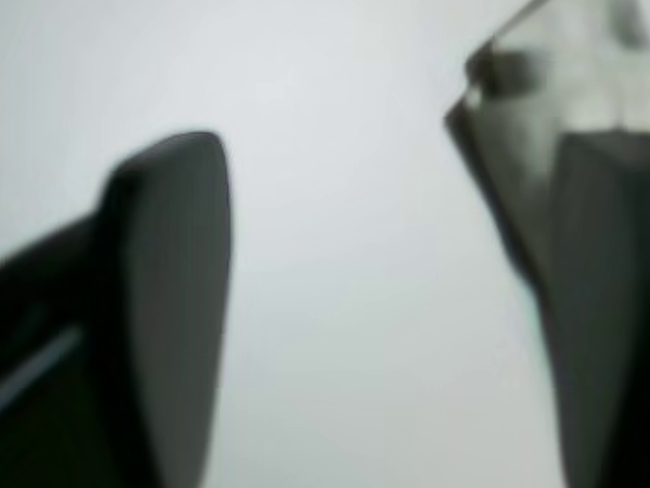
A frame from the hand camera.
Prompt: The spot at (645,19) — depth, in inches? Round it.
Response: Around 10 in.

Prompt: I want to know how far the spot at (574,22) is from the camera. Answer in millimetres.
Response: It's 231 mm away.

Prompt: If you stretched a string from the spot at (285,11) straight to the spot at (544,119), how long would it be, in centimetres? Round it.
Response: 7 cm

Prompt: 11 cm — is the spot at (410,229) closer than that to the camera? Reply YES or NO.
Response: NO

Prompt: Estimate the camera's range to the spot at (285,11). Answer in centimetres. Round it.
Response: Looks like 19 cm.

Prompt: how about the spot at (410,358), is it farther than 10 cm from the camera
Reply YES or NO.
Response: YES

